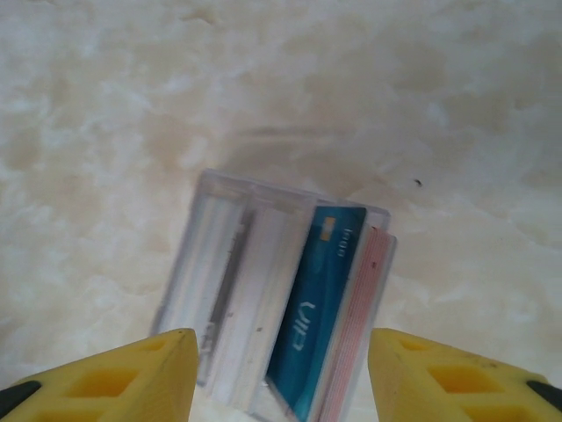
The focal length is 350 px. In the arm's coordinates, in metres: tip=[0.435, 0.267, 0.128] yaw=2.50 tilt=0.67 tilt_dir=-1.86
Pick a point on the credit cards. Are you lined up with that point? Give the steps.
Credit cards: at (317, 308)
Going straight down, the gripper lands at: (314, 321)
Error right in the picture: about 0.001 m
Error up in the picture: about 0.005 m
Picture right, in the arm's axes = (cos(yaw), sin(yaw)) = (cos(2.50), sin(2.50)) = (-0.801, 0.598)
Picture up, in the arm's axes = (-sin(yaw), cos(yaw)) = (-0.598, -0.801)
Move = error right * picture right + error up * picture up = 0.001 * (-0.801, 0.598) + 0.005 * (-0.598, -0.801) = (-0.004, -0.003) m
Goal = tip + move = (0.435, 0.267) + (-0.004, -0.003) = (0.431, 0.264) m
Distance to move = sqrt((-0.004)^2 + (-0.003)^2) = 0.005 m
Lined up (within 0.02 m)? 0.005 < 0.02, so yes
